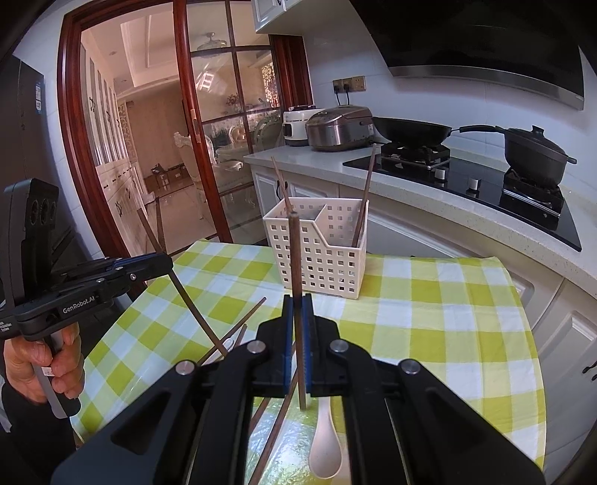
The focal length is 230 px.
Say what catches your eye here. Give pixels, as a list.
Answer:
- cream spoon [325, 444]

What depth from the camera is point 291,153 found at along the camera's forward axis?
110.8cm

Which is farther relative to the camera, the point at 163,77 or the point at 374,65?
the point at 163,77

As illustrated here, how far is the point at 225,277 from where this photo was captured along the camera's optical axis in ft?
1.563

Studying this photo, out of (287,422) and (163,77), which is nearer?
(287,422)

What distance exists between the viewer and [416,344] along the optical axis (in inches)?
10.82

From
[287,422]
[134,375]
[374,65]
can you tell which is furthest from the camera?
[374,65]

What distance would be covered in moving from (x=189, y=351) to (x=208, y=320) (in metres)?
0.070

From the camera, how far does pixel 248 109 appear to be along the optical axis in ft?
4.412

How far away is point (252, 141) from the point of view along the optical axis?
4.795 feet

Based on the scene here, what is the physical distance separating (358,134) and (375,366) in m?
1.096

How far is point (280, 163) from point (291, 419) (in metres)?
0.954

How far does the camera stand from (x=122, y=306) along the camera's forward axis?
113.1 centimetres

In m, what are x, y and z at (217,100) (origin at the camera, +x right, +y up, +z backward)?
(-0.513, 0.925, -1.192)

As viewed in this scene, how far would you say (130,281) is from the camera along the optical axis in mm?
141

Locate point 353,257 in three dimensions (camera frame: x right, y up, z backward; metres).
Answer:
(0.080, -0.017, -0.324)

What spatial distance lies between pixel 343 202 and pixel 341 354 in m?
0.316

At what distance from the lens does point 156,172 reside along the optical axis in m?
4.720
